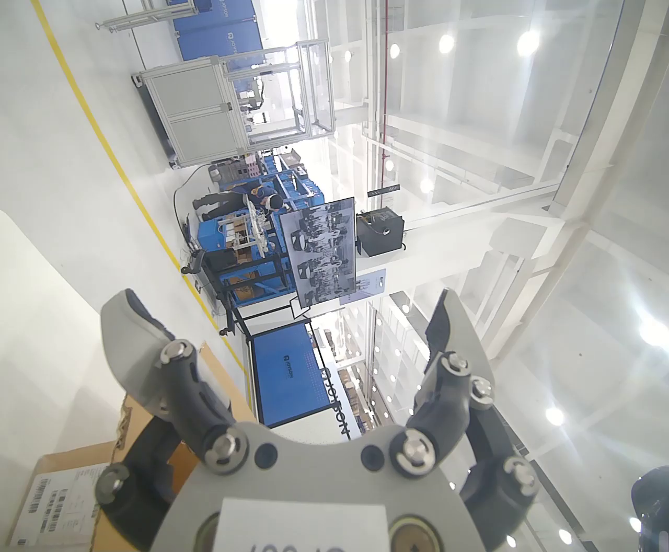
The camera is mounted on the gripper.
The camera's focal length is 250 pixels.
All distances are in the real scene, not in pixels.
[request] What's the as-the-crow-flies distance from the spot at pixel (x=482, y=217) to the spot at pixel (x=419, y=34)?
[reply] 6.53 meters.
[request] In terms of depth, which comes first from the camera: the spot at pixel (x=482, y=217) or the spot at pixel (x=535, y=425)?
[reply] The spot at pixel (x=482, y=217).
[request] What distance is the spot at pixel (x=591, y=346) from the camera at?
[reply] 4.71 meters.
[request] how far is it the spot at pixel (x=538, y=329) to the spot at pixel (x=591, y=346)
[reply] 1.13 meters.
